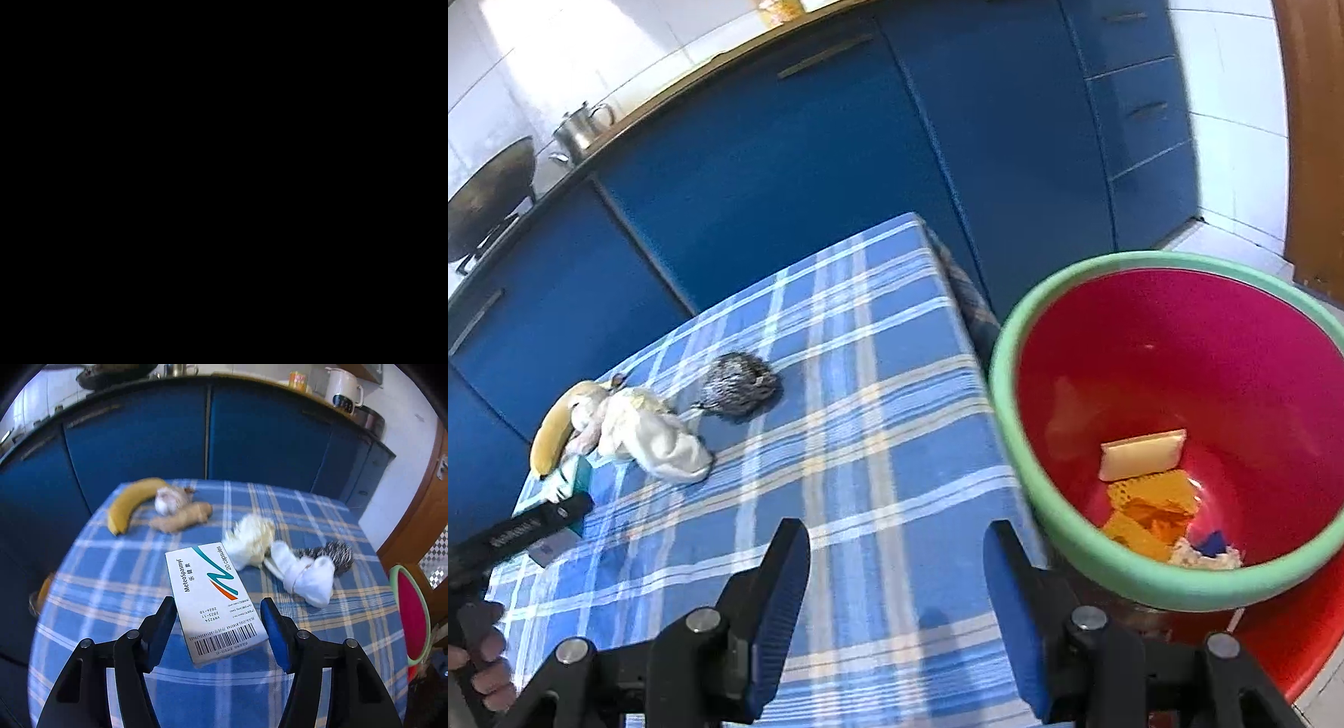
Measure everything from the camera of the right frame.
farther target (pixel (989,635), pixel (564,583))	Pixel (564,583).
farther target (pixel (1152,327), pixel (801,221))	Pixel (801,221).
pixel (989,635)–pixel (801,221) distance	645 millimetres.
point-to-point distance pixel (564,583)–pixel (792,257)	556 millimetres.
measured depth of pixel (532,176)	671 millimetres.
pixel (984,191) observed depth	790 millimetres.
